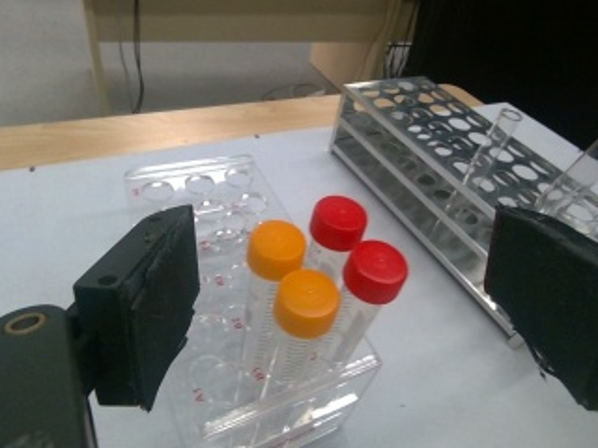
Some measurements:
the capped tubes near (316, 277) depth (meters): 0.13
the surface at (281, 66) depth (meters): 2.26
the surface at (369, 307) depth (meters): 0.14
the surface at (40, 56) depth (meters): 1.95
